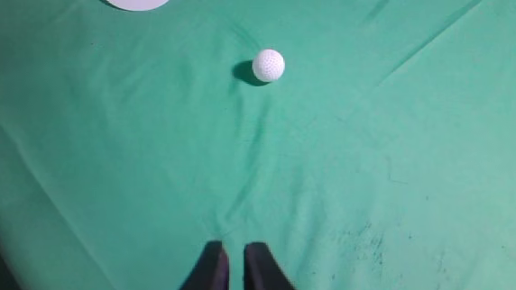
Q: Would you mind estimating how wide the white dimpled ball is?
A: approx. 1.6 inches
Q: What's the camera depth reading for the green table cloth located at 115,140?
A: approx. 20.7 inches
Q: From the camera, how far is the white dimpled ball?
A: approx. 21.4 inches
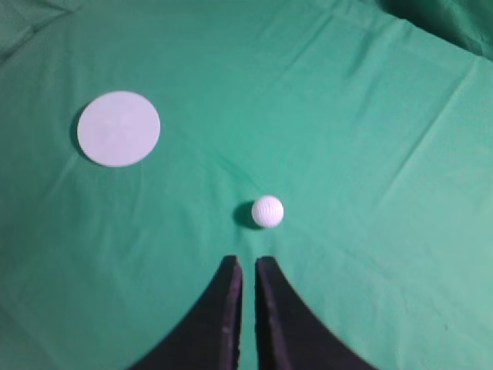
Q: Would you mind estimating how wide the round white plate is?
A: approx. 4.8 inches
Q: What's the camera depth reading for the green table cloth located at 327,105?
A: approx. 22.4 inches
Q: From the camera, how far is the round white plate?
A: approx. 22.3 inches
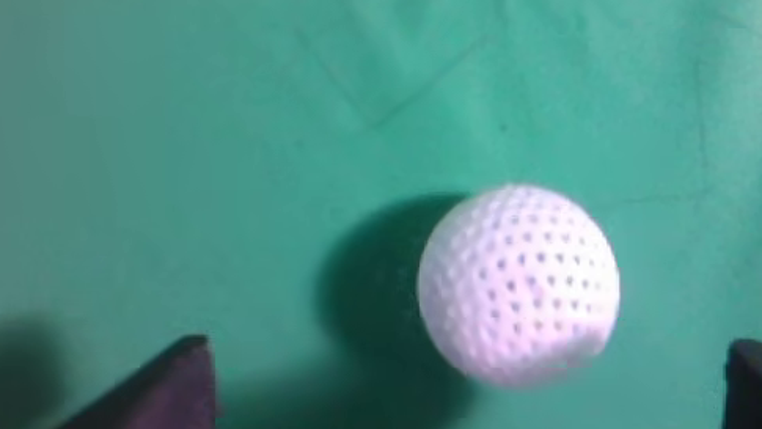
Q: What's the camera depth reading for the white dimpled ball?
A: approx. 5.7 inches
